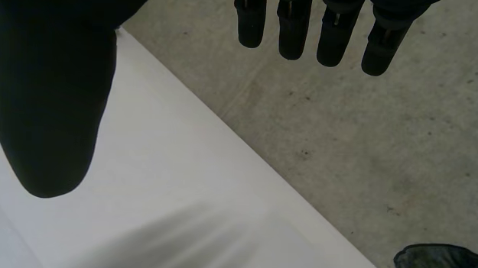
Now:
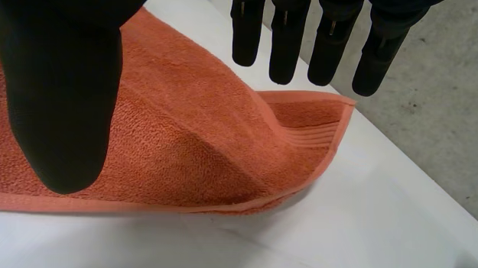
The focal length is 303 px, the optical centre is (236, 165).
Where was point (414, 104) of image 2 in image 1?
[306, 152]
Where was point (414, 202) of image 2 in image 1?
[306, 240]
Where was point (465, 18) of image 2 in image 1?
[336, 84]
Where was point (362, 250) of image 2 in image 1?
out of view
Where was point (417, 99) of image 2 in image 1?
[308, 148]
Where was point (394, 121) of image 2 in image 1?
[290, 167]
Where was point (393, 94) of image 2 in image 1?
[288, 142]
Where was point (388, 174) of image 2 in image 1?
[283, 215]
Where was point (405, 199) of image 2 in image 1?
[298, 238]
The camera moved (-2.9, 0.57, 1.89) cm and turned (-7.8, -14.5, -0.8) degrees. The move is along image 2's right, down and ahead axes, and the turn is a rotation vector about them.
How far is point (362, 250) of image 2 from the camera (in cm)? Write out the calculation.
In image 1: out of view, so can't triangulate
Depth by eye ~ 28.5 cm
